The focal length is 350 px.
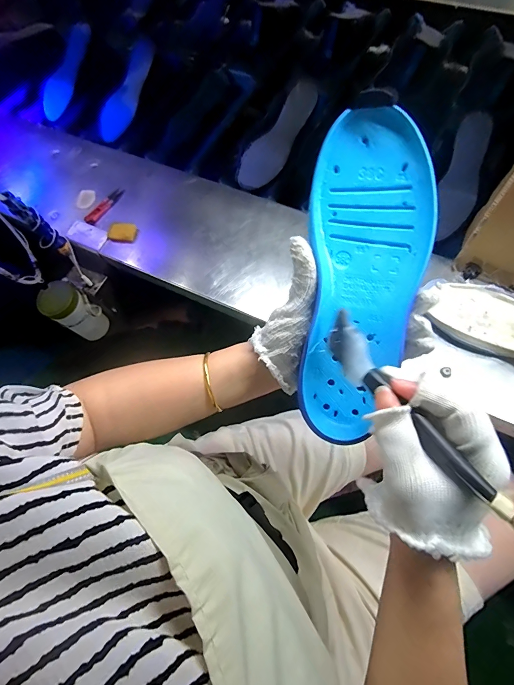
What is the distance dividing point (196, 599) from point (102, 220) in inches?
27.65

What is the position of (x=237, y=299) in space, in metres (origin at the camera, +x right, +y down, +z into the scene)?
(-0.034, -0.074, 0.614)

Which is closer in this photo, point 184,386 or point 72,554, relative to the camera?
point 72,554

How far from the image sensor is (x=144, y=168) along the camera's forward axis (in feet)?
2.492

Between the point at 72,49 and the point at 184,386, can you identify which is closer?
the point at 184,386

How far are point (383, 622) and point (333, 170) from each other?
1.139 feet

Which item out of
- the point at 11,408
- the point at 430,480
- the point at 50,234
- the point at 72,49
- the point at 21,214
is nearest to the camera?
the point at 430,480

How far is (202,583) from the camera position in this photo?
178 millimetres

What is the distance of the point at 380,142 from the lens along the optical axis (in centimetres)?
27.6

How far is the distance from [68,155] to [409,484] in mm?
911

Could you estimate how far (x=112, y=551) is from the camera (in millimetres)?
172

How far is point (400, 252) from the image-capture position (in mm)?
288

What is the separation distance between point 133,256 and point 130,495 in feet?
1.826

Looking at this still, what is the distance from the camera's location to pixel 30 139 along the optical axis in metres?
0.814

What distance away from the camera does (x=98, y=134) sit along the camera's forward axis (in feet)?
2.774

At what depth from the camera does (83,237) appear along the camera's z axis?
690 mm

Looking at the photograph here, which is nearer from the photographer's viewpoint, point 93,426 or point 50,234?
point 93,426

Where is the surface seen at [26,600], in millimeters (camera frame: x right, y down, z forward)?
(-103, 115, 156)

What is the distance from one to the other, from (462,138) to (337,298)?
60.3 cm

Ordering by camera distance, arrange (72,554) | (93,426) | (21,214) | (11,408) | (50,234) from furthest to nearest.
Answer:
(50,234), (21,214), (93,426), (11,408), (72,554)

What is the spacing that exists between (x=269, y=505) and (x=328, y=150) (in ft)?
1.133

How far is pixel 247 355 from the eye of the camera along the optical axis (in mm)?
339

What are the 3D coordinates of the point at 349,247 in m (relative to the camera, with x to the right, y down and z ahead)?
(0.078, -0.081, 0.298)
